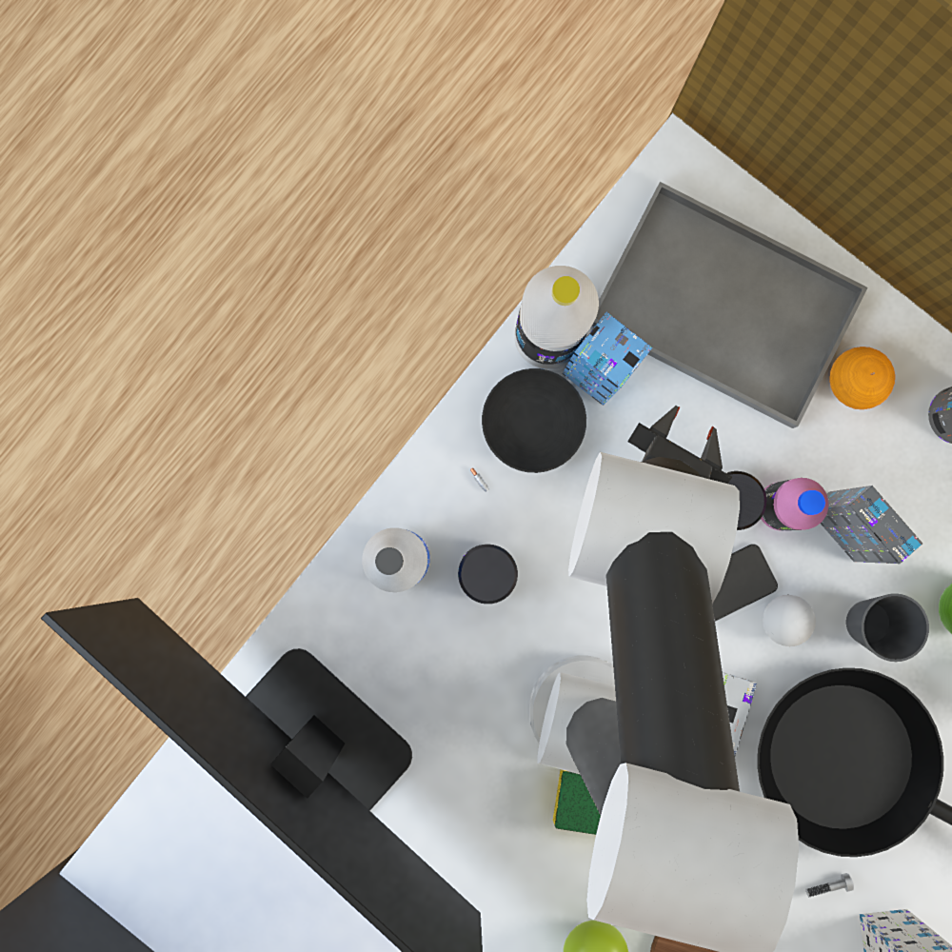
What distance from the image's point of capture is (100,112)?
2.610 m

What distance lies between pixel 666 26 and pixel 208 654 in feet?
5.166

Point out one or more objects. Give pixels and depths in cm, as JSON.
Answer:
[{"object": "bolt", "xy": [832, 886], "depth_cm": 166.2}, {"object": "bottle", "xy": [795, 505], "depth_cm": 157.4}]

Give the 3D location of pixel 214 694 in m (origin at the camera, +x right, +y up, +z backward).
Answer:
(-0.301, -0.252, -1.483)

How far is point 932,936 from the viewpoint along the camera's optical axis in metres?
1.563

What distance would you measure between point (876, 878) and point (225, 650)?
1356 mm

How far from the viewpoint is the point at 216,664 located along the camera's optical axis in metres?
2.552

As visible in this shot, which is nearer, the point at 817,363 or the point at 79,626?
the point at 79,626

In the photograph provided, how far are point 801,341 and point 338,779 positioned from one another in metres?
0.840

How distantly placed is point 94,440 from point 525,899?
137.1 cm

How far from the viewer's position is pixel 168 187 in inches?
102.48

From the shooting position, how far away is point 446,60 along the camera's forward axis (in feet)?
8.607

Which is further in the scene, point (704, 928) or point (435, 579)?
point (435, 579)

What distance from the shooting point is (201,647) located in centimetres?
255.4

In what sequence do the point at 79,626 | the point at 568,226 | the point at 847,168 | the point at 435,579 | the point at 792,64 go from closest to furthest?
the point at 79,626
the point at 792,64
the point at 847,168
the point at 435,579
the point at 568,226

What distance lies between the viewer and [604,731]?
1.247 meters

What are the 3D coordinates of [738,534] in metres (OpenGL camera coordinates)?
(0.347, -0.078, -1.703)

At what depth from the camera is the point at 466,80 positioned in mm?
2622
